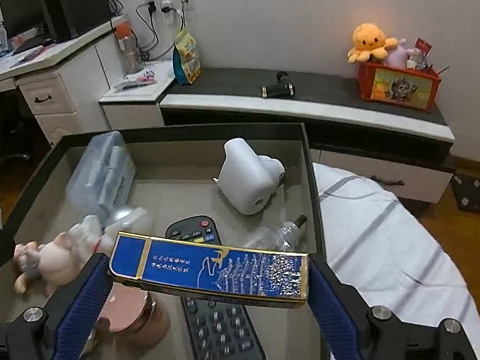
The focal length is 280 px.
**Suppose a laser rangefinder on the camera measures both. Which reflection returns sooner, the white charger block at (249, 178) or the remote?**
The remote.

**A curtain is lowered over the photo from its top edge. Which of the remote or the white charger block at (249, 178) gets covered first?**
The white charger block.

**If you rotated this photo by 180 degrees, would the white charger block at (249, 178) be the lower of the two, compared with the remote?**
Yes.

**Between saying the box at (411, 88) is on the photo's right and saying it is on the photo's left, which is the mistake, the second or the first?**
The second.

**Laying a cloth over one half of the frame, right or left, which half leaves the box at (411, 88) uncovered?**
Left.

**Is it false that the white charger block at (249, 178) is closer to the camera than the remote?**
Yes.

